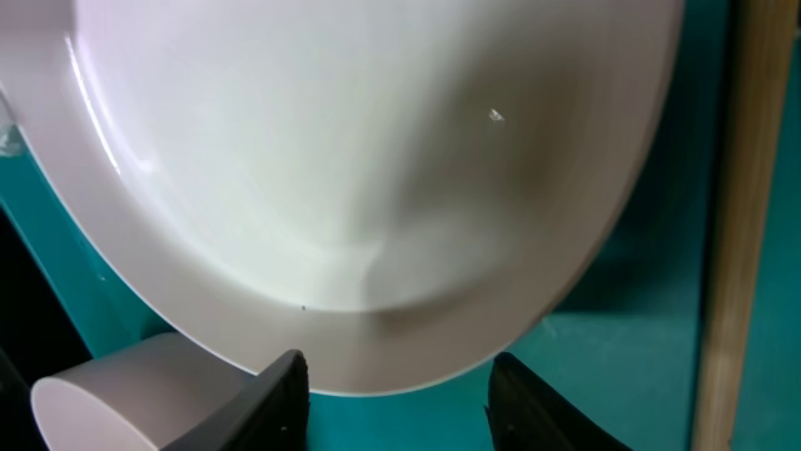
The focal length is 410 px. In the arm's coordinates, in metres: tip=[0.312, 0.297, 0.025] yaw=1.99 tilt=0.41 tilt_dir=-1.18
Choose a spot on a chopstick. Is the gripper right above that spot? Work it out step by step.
Chopstick: pixel (751, 226)
Going straight down, the gripper lands at: (430, 315)
Error right in the picture ≈ 0.066 m
Error up in the picture ≈ 0.036 m
Picture right, in the arm's axes = (cos(yaw), sin(yaw)) = (cos(1.99), sin(1.99)) = (-0.407, 0.913)
Picture up, in the arm's axes = (-sin(yaw), cos(yaw)) = (-0.913, -0.407)
Move = error right × picture right + error up × picture up = 0.066 × (-0.407, 0.913) + 0.036 × (-0.913, -0.407) = (-0.060, 0.046) m
Goal = tip + move = (0.312, 0.297) + (-0.060, 0.046) = (0.252, 0.343) m
Distance to move = √((-0.060)² + 0.046²) = 0.076 m
Lined up (within 0.02 m)? 0.076 ≥ 0.02, so no
